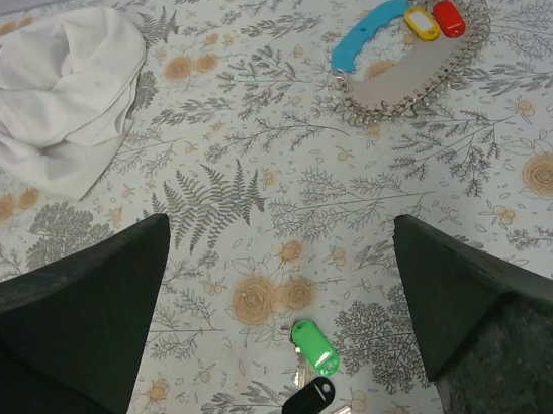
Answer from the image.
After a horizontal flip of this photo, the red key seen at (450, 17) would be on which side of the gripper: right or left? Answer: Left
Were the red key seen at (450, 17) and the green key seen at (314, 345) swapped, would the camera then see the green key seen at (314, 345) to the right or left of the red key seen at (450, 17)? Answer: Right
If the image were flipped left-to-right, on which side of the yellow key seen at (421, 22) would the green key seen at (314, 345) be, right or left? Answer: Right
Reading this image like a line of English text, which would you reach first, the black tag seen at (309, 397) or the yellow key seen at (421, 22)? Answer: The black tag
